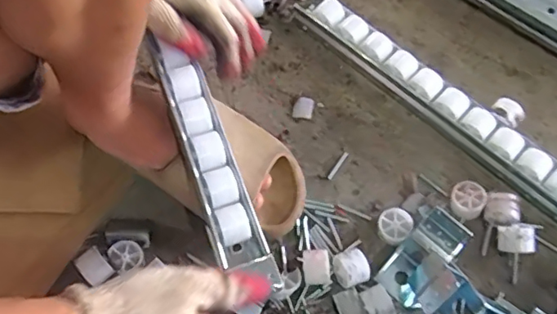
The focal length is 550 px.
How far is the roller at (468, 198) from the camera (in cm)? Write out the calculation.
Edge pixels: (468, 180), (468, 220)
Actual size ≈ 4.3 cm
Size in the image = 220 - 180 = 40 px
Distance = focal length * actual size / size in the image = 550 * 4.3 / 40 = 59.1 cm
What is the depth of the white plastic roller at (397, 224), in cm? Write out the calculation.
Edge pixels: (394, 207), (394, 245)
Actual size ≈ 4.1 cm
Size in the image = 245 - 207 = 38 px
Distance = focal length * actual size / size in the image = 550 * 4.1 / 38 = 59.3 cm
